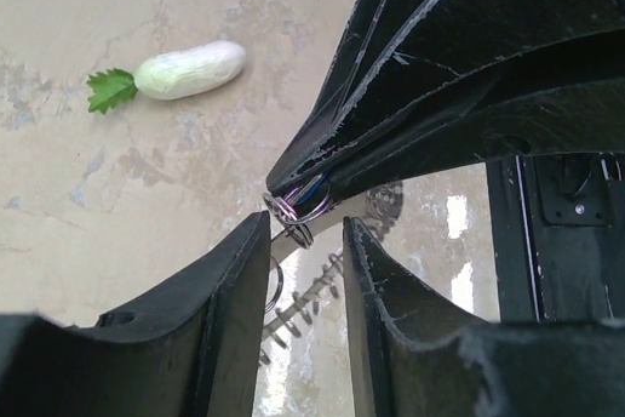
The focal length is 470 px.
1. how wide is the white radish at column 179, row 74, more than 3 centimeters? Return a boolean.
True
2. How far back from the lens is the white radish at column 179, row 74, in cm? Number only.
53
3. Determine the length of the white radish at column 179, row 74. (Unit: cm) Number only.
13
